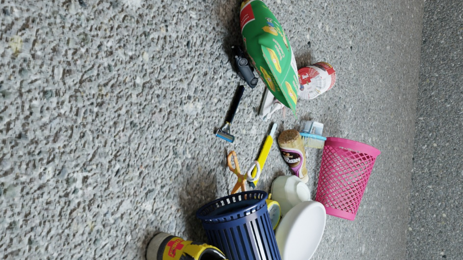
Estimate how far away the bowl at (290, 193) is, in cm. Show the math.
Opposite edges: (273, 200), (303, 182)
Physical size across the view ~ 8.9 cm
Size in pixels = sqrt((303 - 273)**2 + (200 - 182)**2) = 35 px
Focal length ~ 450 px
Depth = focal length * physical size / size in pixels = 450 * 8.9 / 35 = 114.4 cm
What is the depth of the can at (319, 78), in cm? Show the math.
Opposite edges: (298, 79), (336, 79)
Physical size across the view ~ 10.4 cm
Size in pixels = 336 - 298 = 38 px
Depth = focal length * physical size / size in pixels = 450 * 10.4 / 38 = 123.2 cm
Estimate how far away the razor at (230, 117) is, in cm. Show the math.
Opposite edges: (243, 85), (218, 137)
Physical size across the view ~ 12.1 cm
Size in pixels = sqrt((243 - 218)**2 + (137 - 85)**2) = 58 px
Depth = focal length * physical size / size in pixels = 450 * 12.1 / 58 = 93.9 cm
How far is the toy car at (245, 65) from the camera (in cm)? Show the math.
Opposite edges: (231, 46), (254, 87)
Physical size across the view ~ 10.1 cm
Size in pixels = sqrt((254 - 231)**2 + (87 - 46)**2) = 47 px
Depth = focal length * physical size / size in pixels = 450 * 10.1 / 47 = 96.7 cm
